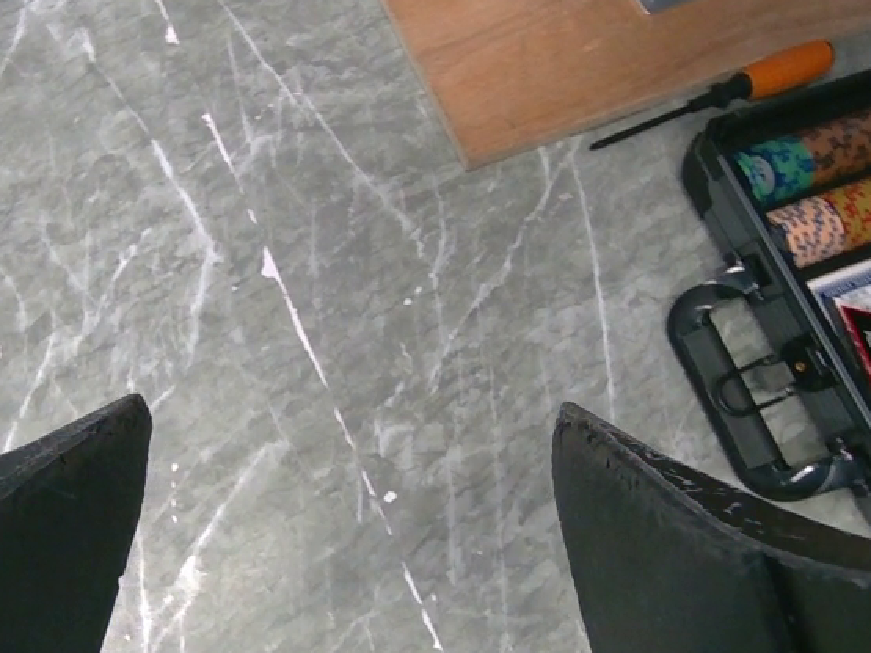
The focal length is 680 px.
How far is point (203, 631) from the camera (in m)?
0.38
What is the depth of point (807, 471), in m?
0.38
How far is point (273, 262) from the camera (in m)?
0.44
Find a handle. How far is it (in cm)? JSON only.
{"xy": [793, 68], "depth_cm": 46.9}
